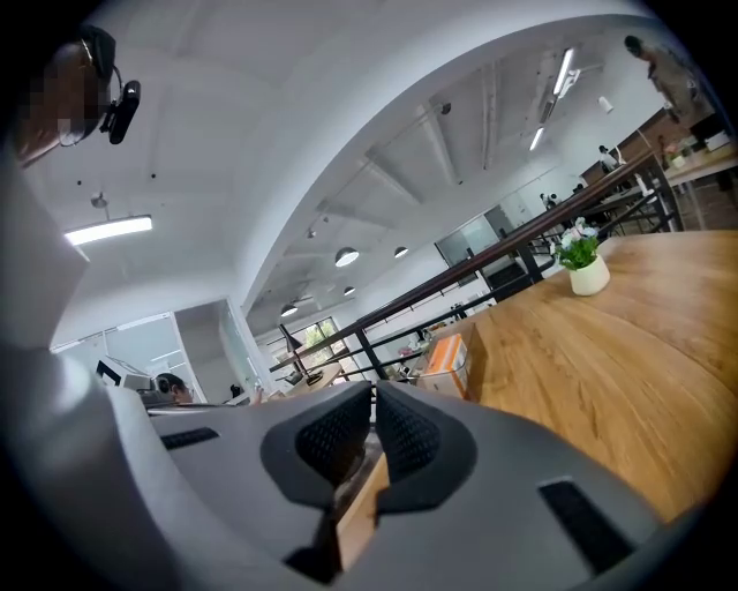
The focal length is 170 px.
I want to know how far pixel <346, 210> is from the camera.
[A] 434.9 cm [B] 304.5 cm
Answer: A
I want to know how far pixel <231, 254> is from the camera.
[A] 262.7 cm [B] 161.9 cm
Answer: A
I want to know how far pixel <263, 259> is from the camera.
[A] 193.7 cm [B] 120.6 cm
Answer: A
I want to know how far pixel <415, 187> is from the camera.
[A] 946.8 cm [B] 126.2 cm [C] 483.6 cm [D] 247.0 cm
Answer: C
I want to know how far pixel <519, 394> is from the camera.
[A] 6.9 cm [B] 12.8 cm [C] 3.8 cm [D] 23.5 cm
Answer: D
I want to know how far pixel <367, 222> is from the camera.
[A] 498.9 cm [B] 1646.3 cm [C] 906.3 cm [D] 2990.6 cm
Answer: A
